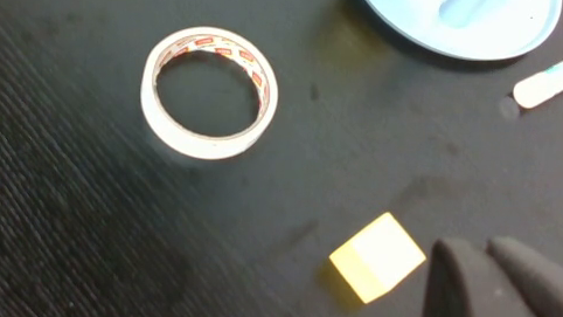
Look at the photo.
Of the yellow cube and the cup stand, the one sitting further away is the cup stand.
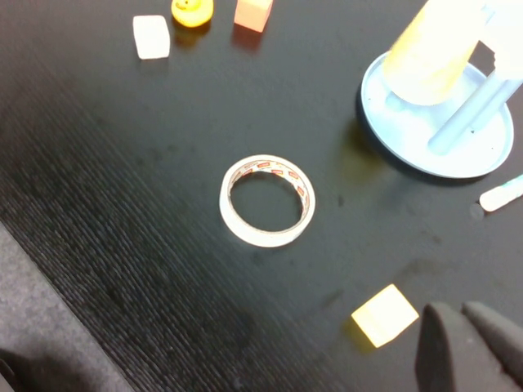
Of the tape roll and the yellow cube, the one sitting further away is the tape roll.
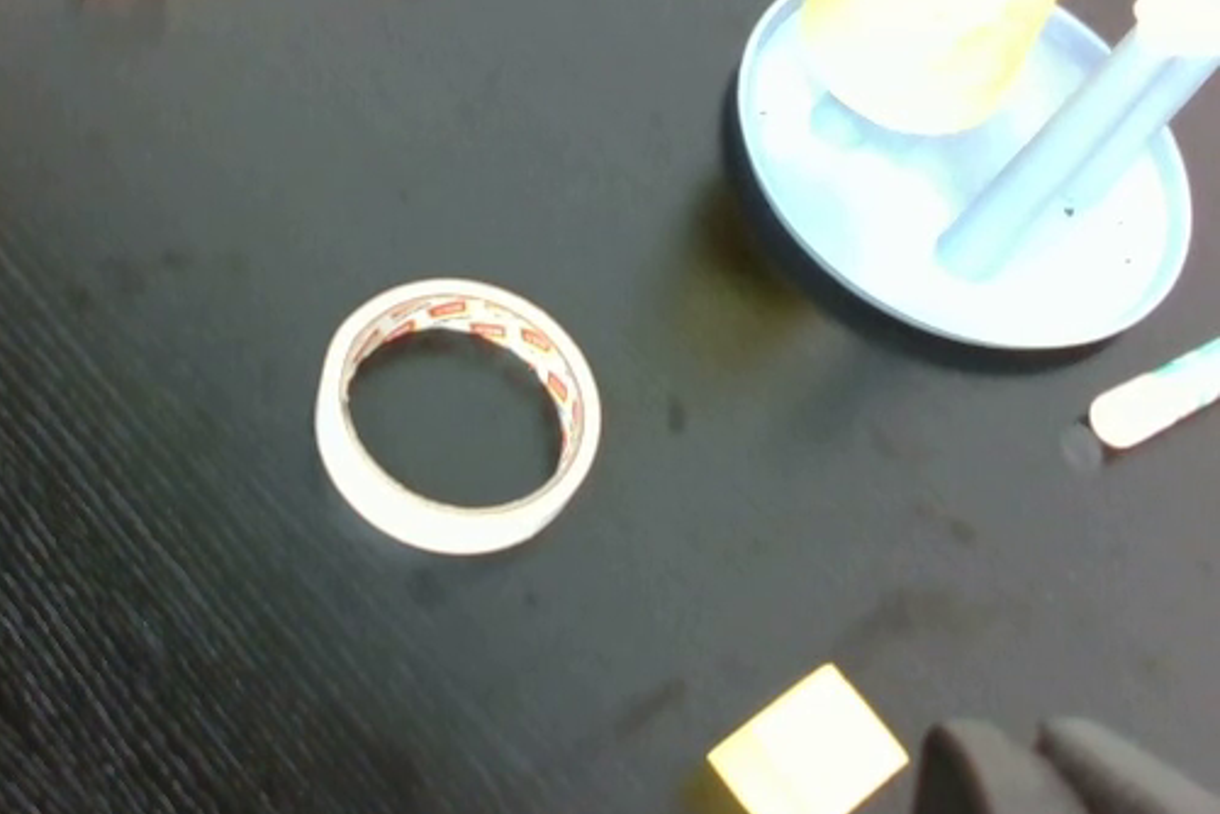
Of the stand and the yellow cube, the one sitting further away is the stand.
